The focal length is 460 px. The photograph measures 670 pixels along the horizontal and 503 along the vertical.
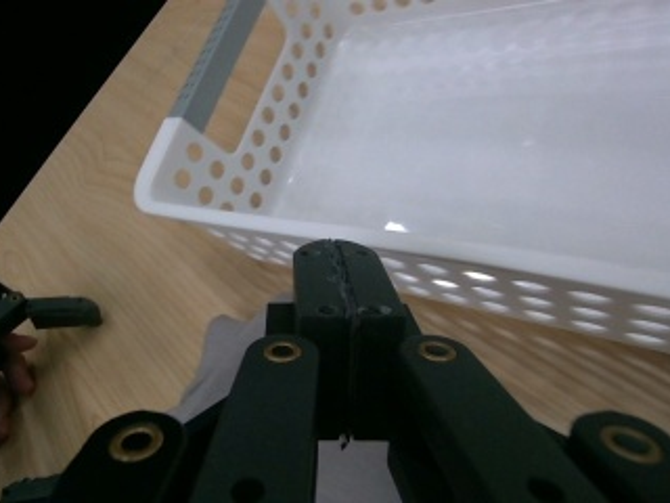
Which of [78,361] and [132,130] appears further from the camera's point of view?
[132,130]

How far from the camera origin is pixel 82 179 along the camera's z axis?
14.11 inches

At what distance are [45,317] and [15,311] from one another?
0.016 m

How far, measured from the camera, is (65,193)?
36.0 cm

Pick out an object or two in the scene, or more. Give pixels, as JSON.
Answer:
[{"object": "basket wall", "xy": [520, 283]}]

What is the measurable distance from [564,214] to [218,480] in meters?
0.169

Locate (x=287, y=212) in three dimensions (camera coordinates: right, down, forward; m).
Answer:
(-0.026, -0.021, 0.242)

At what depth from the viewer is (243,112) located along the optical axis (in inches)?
11.61

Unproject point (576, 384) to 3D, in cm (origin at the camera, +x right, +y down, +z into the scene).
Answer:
(7.9, 4.4, 15.6)

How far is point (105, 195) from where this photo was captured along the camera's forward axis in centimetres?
33.1

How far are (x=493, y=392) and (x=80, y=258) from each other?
1.065 feet

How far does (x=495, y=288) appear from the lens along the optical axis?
0.125 metres

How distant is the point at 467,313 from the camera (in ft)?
0.589

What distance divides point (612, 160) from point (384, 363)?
14.9cm

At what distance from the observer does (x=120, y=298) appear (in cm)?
27.6

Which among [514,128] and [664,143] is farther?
[514,128]

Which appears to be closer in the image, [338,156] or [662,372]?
[662,372]

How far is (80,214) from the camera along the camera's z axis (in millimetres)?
337
